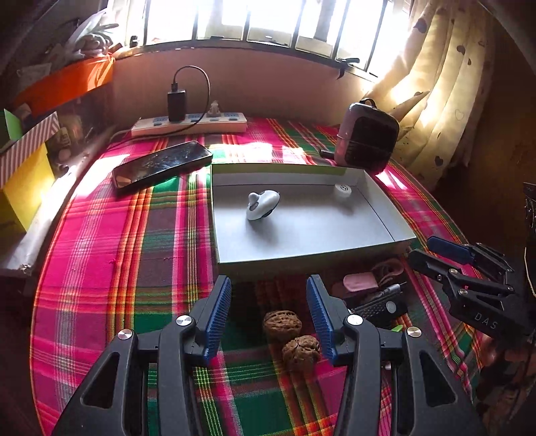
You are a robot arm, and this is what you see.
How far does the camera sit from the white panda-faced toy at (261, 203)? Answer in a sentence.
That's 21.7cm.
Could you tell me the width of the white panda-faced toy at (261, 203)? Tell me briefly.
Around 3.5cm, I'd say.
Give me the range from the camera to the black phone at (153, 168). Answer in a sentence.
That's 25.8cm.
